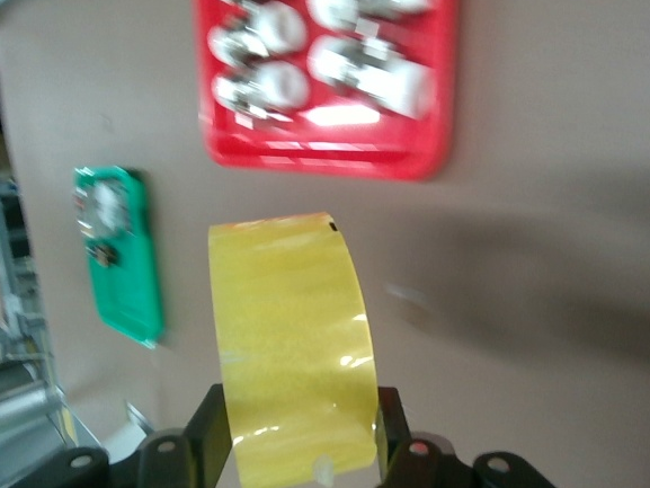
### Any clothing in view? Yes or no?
no

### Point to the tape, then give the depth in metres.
x=294, y=346, 0.137 meters

